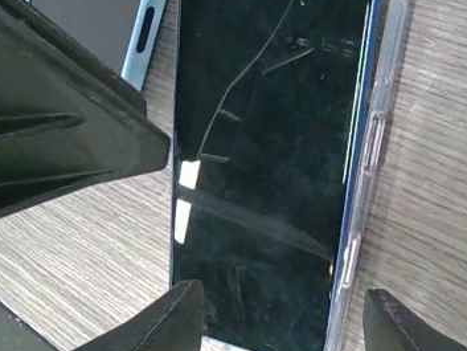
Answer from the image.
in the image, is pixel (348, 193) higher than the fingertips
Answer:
Yes.
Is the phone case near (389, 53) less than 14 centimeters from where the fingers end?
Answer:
Yes.
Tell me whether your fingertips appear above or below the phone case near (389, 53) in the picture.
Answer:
Below.
